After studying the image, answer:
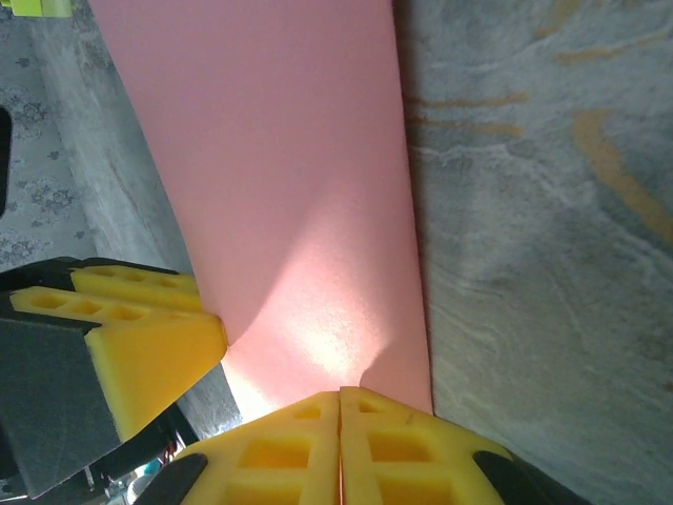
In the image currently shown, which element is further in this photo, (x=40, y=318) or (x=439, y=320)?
(x=40, y=318)

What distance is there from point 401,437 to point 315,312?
0.105ft

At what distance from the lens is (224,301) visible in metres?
0.131

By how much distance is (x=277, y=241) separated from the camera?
9.3 centimetres

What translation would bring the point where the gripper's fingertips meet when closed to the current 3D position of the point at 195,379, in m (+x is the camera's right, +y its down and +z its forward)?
(-0.047, 0.005, 0.037)

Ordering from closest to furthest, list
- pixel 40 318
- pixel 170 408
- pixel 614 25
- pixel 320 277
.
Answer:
pixel 614 25, pixel 320 277, pixel 40 318, pixel 170 408

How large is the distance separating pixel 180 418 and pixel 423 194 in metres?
0.375

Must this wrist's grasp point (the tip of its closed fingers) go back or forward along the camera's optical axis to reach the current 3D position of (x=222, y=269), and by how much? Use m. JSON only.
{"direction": "forward", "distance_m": 0.029}

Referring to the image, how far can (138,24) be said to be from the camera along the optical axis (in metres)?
0.108

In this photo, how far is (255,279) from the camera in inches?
4.28

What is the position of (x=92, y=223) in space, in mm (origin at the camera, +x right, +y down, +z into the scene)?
(-309, -37, 512)

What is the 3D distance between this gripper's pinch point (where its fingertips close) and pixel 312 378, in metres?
0.014

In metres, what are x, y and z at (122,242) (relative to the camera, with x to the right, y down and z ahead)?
(-0.180, -0.009, 0.342)

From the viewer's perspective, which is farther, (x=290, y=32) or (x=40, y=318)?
(x=40, y=318)

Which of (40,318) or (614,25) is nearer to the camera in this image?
(614,25)

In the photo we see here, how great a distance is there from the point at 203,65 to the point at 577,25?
3.02 inches

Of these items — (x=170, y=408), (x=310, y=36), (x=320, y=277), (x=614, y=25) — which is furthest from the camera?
(x=170, y=408)

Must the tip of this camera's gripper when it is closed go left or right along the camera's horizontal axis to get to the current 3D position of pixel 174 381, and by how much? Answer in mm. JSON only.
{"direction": "left", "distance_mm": 51}

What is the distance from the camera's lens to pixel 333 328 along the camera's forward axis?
0.290ft

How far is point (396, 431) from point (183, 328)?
0.081m

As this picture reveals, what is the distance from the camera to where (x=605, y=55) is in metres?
0.039

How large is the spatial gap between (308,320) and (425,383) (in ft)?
0.105

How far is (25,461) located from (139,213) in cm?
15.7

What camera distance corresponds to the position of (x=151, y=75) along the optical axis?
11.2cm

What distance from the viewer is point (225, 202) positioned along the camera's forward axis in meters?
0.106

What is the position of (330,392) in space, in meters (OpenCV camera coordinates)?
(-0.002, 0.029, 0.086)

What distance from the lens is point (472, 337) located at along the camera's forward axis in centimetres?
6.3
